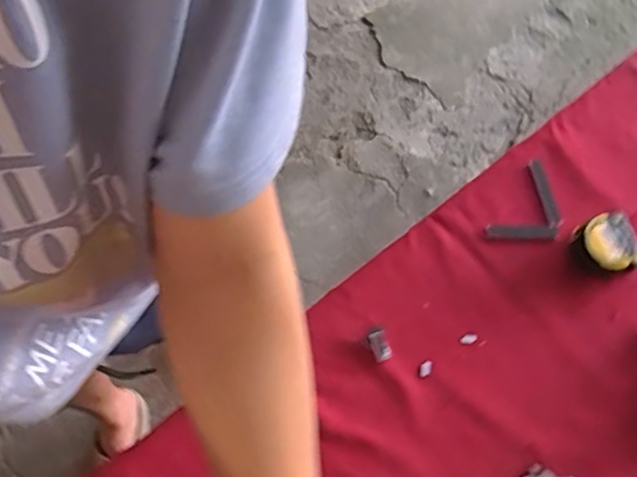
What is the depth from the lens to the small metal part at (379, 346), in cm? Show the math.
Edge pixels: (374, 326), (387, 360)
Physical size parallel to the image plane ≈ 3.9 cm
Size in pixels = √((387 − 374)² + (360 − 326)²) = 36 px
Focal length ≈ 620 px
Depth = focal length × physical size ÷ size in pixels = 620 × 3.9 ÷ 36 = 67.2 cm
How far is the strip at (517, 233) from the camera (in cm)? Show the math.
Edge pixels: (485, 231), (557, 232)
Physical size parallel to the image plane ≈ 8.5 cm
Size in pixels = √((557 − 485)² + (232 − 231)²) = 72 px
Depth = focal length × physical size ÷ size in pixels = 620 × 8.5 ÷ 72 = 73.2 cm
